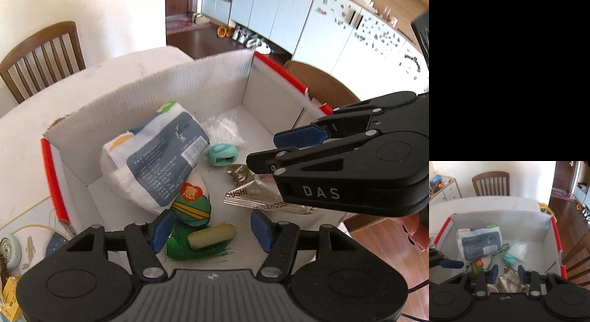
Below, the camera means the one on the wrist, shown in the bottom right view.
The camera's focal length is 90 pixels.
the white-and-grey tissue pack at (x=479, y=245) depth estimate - 207 millimeters
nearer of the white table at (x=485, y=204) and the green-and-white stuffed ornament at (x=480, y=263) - the green-and-white stuffed ornament
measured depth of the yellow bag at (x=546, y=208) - 1085 millimeters
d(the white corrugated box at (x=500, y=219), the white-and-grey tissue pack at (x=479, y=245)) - 81 millimeters
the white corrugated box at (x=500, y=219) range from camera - 223 millimeters
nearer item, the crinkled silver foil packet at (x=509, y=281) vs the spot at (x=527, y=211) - the crinkled silver foil packet at (x=509, y=281)
